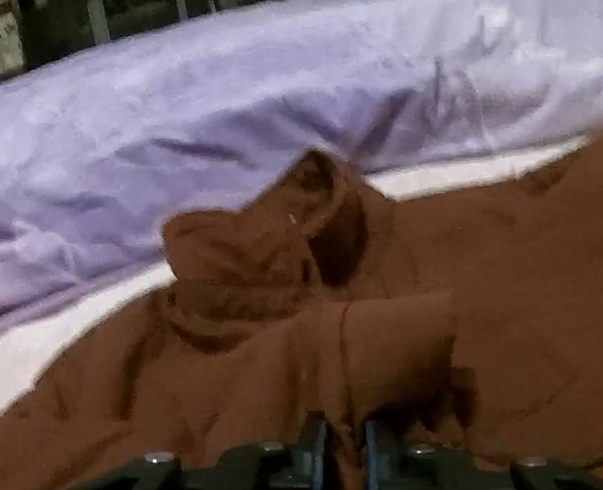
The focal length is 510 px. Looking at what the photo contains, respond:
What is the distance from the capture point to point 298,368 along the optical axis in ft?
0.53

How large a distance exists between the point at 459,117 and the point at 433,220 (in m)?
0.15

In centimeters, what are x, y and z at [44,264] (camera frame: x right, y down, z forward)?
(-19.5, 0.9, 35.7)

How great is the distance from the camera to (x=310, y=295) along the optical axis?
10.34 inches

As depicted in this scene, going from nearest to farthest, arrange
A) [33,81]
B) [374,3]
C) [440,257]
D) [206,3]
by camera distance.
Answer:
1. [440,257]
2. [374,3]
3. [33,81]
4. [206,3]

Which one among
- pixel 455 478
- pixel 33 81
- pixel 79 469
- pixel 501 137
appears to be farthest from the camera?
pixel 33 81

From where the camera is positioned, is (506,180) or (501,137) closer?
(506,180)

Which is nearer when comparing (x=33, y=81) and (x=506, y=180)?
(x=506, y=180)

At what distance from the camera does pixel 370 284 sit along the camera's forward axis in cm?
27.6

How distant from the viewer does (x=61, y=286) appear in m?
0.35

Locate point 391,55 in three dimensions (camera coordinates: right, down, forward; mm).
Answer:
(92, -208, 533)

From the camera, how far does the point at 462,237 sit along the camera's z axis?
0.29 m

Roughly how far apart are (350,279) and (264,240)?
51 millimetres

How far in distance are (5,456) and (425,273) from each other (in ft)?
0.75

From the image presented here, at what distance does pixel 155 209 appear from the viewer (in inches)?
15.12

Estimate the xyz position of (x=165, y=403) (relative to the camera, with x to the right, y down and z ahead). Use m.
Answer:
(-0.064, 0.071, 0.225)

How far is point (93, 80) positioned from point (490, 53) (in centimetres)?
47.3

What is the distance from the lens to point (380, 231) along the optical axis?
30.5 centimetres

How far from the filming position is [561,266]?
239 millimetres

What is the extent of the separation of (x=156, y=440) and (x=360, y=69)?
37.6cm

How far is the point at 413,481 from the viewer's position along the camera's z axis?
0.10 metres

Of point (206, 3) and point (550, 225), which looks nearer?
point (550, 225)

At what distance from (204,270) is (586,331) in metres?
0.19
